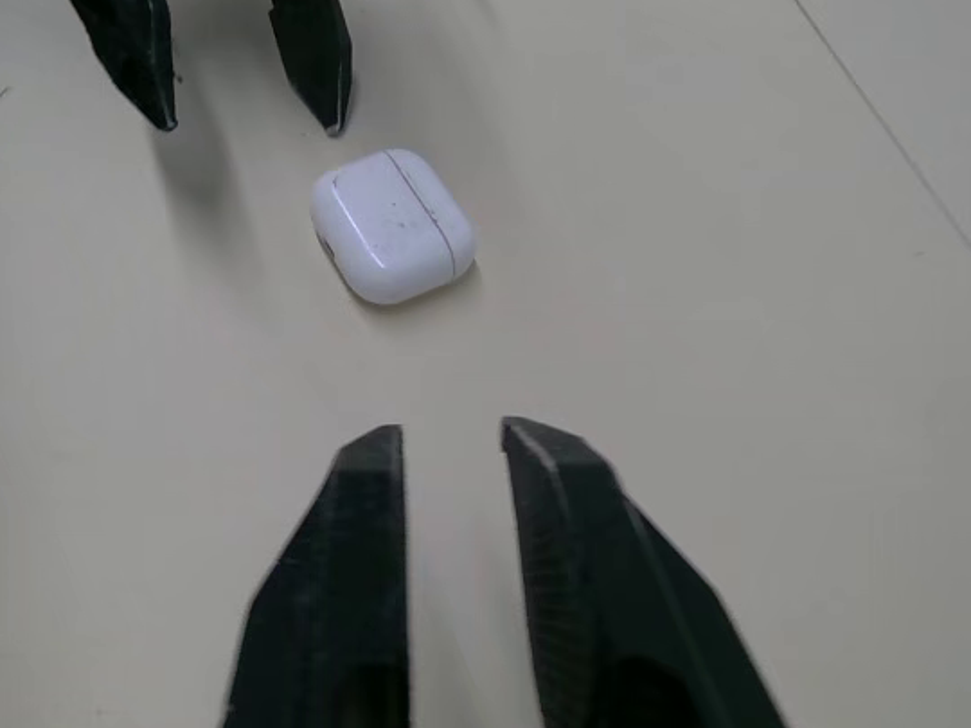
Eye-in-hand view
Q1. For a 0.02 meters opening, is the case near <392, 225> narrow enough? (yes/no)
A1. No.

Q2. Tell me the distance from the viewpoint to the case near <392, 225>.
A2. Approx. 0.21 meters.

